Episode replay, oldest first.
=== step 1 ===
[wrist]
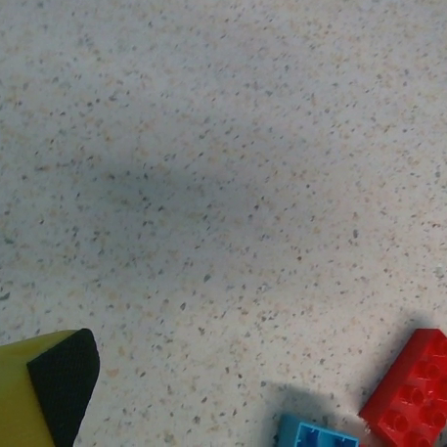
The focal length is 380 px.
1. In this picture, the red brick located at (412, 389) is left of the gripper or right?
Easy: right.
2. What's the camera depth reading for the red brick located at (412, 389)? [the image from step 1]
Approximately 19.5cm.
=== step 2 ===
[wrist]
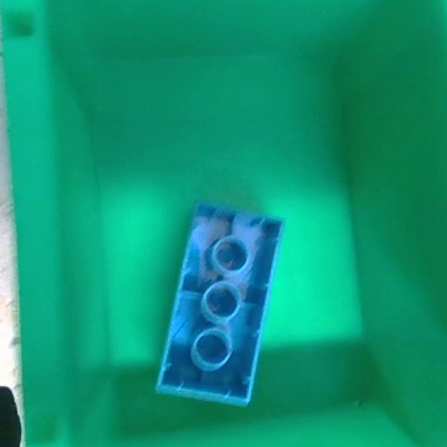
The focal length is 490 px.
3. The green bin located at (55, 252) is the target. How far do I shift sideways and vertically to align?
Shift it 4.2cm to the left and 2.2cm up.
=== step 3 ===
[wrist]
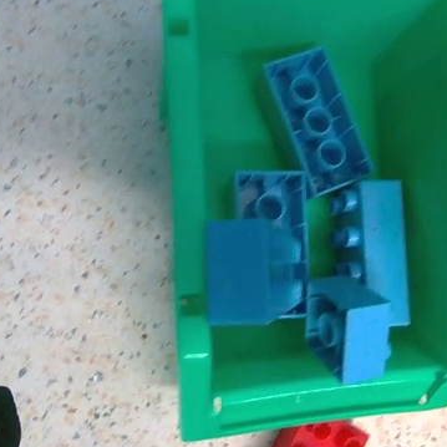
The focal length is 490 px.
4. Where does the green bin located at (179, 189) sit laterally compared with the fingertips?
2.2cm to the left.
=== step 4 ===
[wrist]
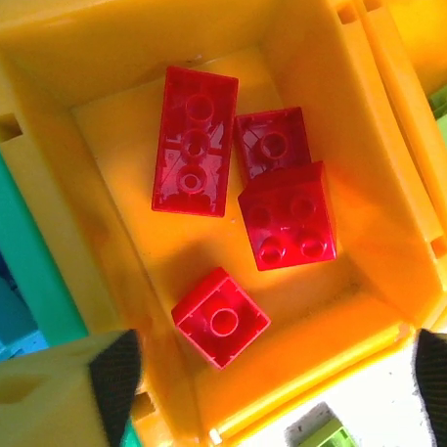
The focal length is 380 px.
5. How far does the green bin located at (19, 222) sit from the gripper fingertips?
The fingertips are 8.0cm from the green bin located at (19, 222).
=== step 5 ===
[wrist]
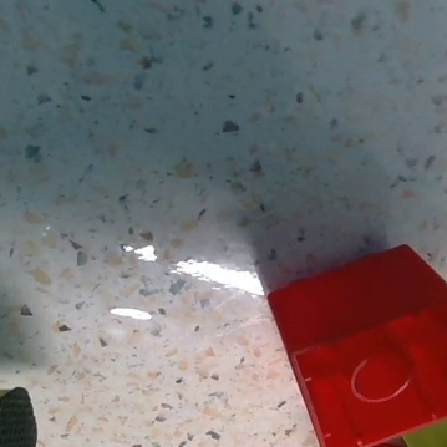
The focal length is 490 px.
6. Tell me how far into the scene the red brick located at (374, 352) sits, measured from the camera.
Somewhere near 8.9cm.
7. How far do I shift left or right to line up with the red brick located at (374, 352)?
Close to 2.3cm to the right.
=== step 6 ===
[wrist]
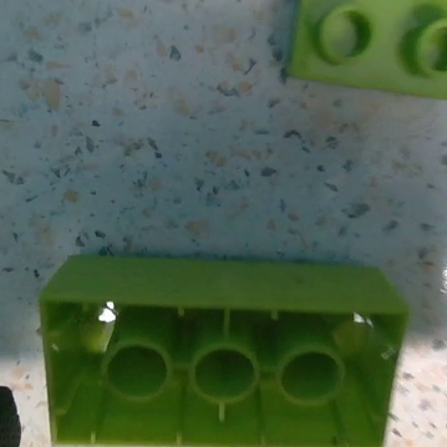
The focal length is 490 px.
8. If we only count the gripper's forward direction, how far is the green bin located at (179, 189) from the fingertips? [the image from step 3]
7.3cm from the fingertips.
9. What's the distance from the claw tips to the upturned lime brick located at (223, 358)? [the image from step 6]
It's 1.2cm.
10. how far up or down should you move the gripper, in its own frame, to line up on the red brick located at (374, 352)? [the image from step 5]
The red brick located at (374, 352) is 1.4cm up.
